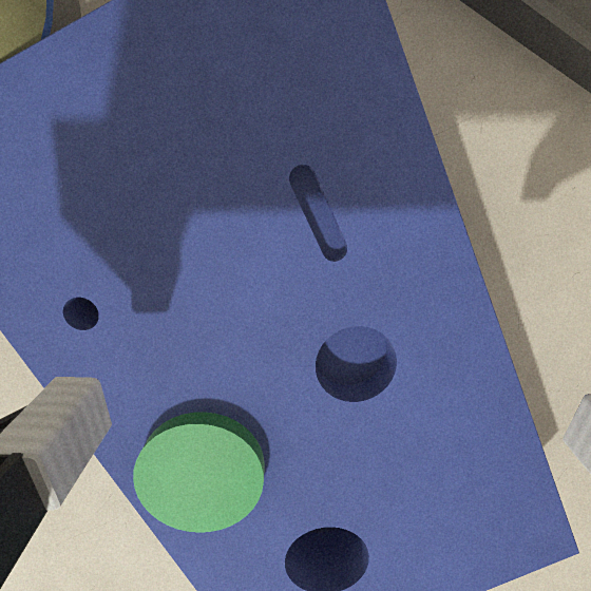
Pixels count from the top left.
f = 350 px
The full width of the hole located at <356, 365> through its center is 25 mm.
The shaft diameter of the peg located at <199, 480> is 39 mm.
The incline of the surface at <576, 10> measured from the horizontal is 0°.
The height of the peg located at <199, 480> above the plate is 6 mm.
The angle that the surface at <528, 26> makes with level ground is 90°.
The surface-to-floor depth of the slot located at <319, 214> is 4 mm.
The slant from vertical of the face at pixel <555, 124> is 90°.
